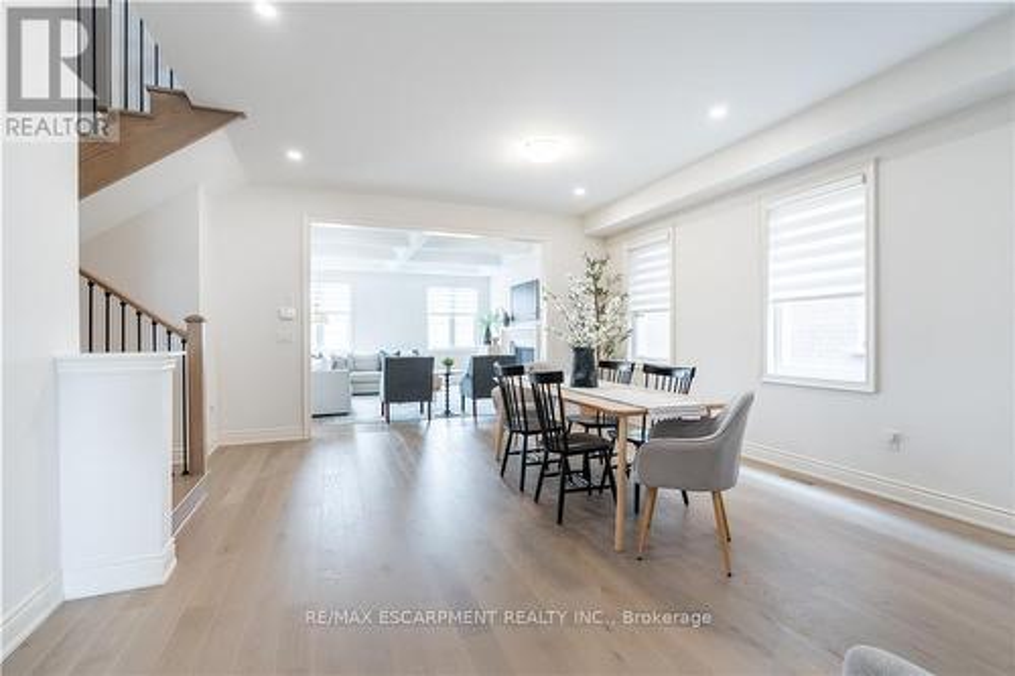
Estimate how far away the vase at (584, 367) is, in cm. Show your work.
Edge pixels: (584, 346), (584, 387)
Actual size ≈ 31.9 cm
Size in pixels = 387 − 346 = 41 px
Focal length ≈ 490 px
Distance = focal length × actual size ÷ size in pixels = 490 × 31.9 ÷ 41 = 381.2 cm
